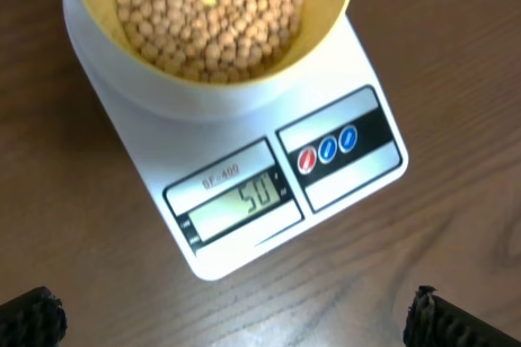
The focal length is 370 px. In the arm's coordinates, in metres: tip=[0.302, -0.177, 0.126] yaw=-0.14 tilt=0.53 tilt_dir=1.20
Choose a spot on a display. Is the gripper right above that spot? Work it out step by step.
Display: at (253, 196)
Where the gripper would land: (211, 257)
Offset right in the image ≈ 0.023 m
Offset up in the image ≈ 0.035 m
Image right, in the arm's axes = (cos(yaw), sin(yaw)) = (cos(-0.14), sin(-0.14)) = (0.990, -0.140)
Image up, in the arm's axes = (-sin(yaw), cos(yaw)) = (0.140, 0.990)
Move = offset right · image right + offset up · image up = 0.023 · (0.990, -0.140) + 0.035 · (0.140, 0.990) = (0.028, 0.031) m
Target = tip + move = (0.302, -0.177) + (0.028, 0.031) = (0.330, -0.146) m
Distance to move = √(0.028² + 0.031²) = 0.042 m
Lined up (within 0.02 m)? 0.042 ≥ 0.02, so no
